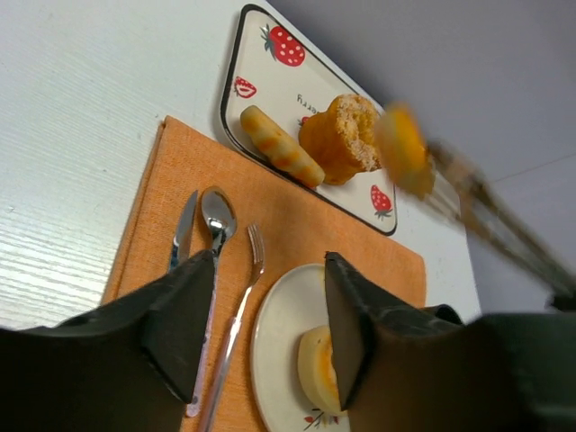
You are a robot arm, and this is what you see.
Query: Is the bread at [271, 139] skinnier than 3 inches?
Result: Yes.
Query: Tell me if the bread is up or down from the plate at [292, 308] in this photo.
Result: up
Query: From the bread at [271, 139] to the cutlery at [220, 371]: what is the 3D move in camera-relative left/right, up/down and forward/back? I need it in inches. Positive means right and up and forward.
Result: [-1.6, -8.6, -3.7]
